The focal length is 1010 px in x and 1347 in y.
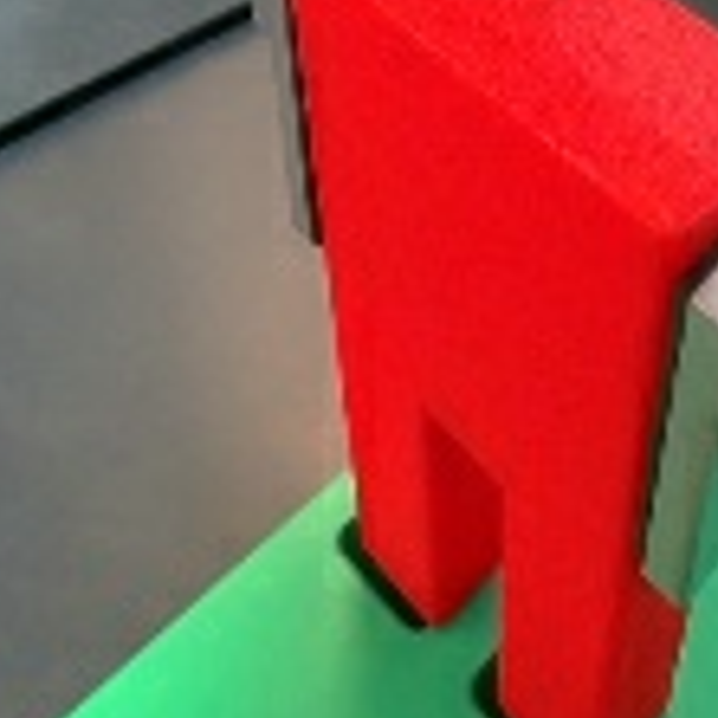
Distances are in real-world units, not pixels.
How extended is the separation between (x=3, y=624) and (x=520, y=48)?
0.666 feet

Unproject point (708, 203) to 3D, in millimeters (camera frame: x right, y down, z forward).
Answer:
(34, -11, 99)

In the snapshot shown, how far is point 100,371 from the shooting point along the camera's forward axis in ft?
1.044

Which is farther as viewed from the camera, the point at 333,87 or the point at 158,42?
the point at 158,42

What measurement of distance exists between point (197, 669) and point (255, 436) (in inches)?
4.29

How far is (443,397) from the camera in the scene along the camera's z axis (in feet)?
0.488

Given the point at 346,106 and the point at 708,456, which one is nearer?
the point at 708,456

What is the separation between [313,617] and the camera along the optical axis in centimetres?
19.8

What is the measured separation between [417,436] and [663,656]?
0.160 ft

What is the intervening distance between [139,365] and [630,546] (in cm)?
21.7

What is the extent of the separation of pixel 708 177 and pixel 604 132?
1.1cm

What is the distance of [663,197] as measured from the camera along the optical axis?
10.0 centimetres

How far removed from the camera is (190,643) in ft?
0.648

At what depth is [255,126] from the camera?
0.389 metres

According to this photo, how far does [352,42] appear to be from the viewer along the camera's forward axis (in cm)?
12.9

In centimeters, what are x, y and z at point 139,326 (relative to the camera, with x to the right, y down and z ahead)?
(-6.8, -0.7, 32.9)

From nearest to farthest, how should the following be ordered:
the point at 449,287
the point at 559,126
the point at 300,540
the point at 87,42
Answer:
the point at 559,126
the point at 449,287
the point at 300,540
the point at 87,42

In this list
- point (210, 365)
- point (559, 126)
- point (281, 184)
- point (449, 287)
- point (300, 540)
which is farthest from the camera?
point (281, 184)

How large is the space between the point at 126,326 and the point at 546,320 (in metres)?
0.230

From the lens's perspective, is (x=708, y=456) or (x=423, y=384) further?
(x=423, y=384)

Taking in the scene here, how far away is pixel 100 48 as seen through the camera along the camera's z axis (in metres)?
0.405

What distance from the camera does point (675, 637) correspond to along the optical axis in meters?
0.159

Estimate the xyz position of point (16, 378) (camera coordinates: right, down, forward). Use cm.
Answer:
(-10.3, 0.5, 31.9)
